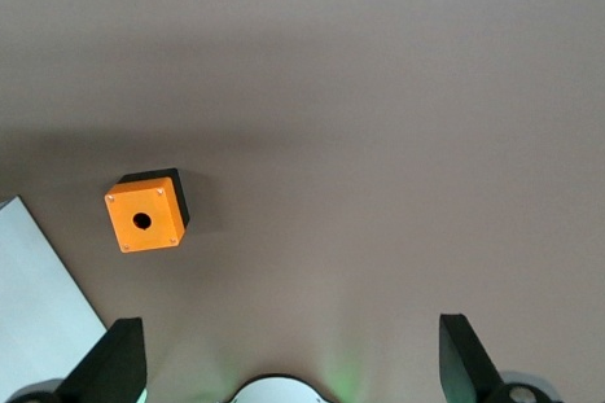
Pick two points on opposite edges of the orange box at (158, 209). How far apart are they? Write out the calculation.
True span ≈ 8.9 cm
Edges: (110, 217), (186, 205)
Apparent span = sqrt((186 - 110)^2 + (217 - 205)^2) = 77 px
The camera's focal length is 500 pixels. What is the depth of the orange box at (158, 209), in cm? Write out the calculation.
Distance from the camera = focal length * true span / apparent span = 500 * 8.9 / 77 = 57.8 cm
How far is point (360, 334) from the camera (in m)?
0.725
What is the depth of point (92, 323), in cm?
68.3
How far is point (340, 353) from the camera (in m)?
0.735
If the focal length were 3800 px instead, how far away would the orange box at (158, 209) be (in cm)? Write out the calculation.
Distance from the camera = focal length * true span / apparent span = 3800 * 8.9 / 77 = 439.2 cm
